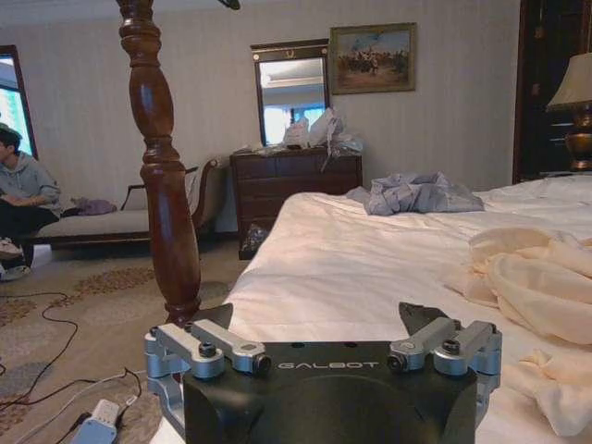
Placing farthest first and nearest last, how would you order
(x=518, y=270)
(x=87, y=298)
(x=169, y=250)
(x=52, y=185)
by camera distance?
(x=52, y=185)
(x=87, y=298)
(x=169, y=250)
(x=518, y=270)

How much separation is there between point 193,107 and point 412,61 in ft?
7.156

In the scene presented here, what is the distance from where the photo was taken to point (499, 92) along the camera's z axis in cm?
351.8

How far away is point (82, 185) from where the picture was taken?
149.87 inches

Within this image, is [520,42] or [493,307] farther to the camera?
[520,42]

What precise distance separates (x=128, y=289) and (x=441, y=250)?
7.712 ft

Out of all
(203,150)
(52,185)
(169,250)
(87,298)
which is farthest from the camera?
(203,150)

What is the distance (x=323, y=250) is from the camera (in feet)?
2.621

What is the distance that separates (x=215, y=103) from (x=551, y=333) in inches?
144.09

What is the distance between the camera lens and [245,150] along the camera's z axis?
3405 millimetres

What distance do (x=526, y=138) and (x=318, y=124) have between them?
199.4cm

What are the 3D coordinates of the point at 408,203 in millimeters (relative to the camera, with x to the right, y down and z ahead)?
(371, -77, 1224)

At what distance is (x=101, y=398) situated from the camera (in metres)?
1.359

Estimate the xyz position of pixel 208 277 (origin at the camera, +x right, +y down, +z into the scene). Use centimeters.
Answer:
(-66.2, 37.3, 270.8)

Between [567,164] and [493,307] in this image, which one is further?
[567,164]

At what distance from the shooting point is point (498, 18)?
340.1 cm

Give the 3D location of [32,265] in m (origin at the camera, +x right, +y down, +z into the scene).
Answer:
(-2.428, 0.359, 3.310)

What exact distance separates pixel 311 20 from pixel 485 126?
198.0 cm

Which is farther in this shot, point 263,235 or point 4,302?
point 263,235

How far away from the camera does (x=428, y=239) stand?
0.821 m

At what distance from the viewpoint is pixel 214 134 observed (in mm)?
3676

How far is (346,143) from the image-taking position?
316.3 centimetres

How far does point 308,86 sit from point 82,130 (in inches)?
92.37
